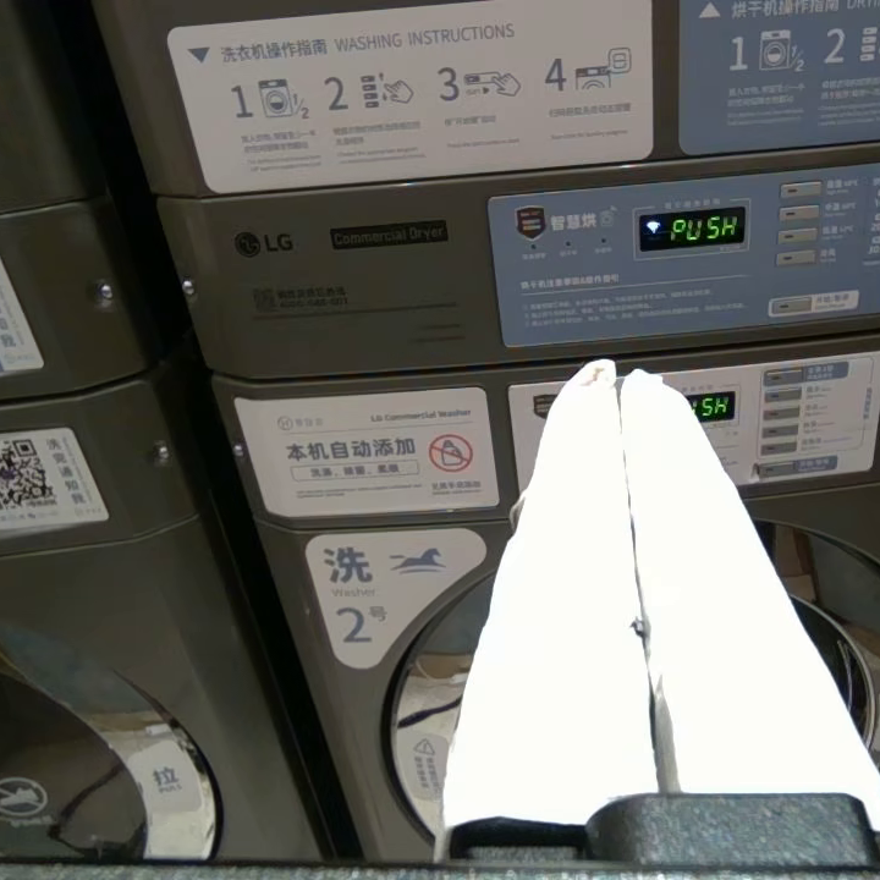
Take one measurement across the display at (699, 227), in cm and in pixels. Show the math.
True span ≈ 6.9 cm
Edge pixels: (639, 233), (744, 224)
Apparent span = √((744 − 639)² + (233 − 224)²) = 105 px
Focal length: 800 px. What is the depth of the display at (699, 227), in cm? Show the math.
Depth = focal length × true span ÷ apparent span = 800 × 6.9 ÷ 105 = 52.6 cm
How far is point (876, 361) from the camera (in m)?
0.583
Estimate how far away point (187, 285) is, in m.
0.553
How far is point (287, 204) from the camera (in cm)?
50.7
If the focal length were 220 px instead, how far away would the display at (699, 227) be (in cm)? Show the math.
Depth = focal length × true span ÷ apparent span = 220 × 6.9 ÷ 105 = 14.5 cm
